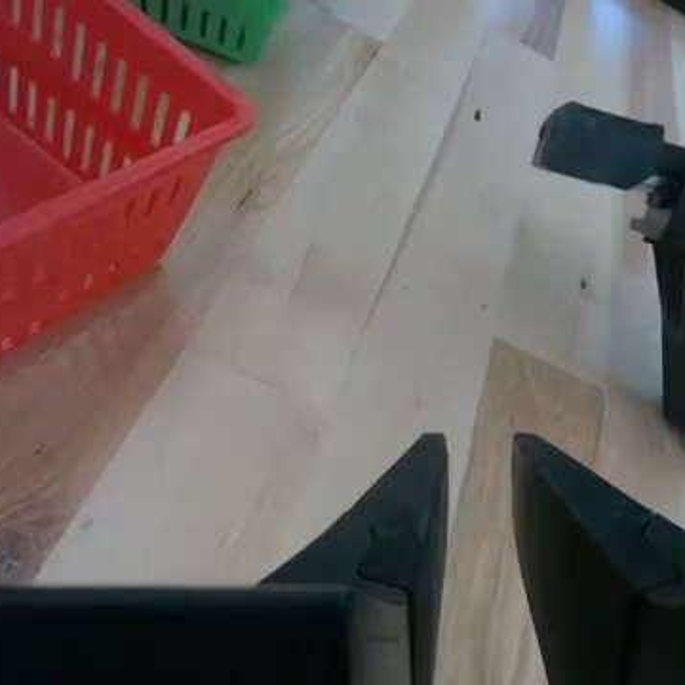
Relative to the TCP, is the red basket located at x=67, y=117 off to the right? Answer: No.
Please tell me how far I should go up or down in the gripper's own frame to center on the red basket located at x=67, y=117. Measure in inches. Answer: Up by 2.3 in.
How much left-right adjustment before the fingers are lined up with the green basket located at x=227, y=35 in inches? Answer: Left by 3.5 in.
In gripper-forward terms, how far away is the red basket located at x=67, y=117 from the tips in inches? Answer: ~3.4 in.
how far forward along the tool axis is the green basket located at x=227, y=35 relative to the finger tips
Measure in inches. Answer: ~6.3 in.
